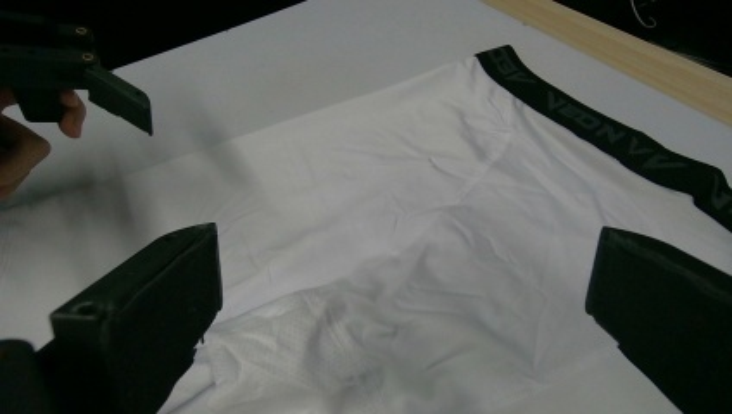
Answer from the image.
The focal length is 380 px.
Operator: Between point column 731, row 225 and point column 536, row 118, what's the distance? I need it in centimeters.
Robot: 13.6 centimeters
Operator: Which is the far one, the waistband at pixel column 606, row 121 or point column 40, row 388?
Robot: the waistband at pixel column 606, row 121
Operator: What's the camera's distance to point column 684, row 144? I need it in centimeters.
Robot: 26.9 centimeters
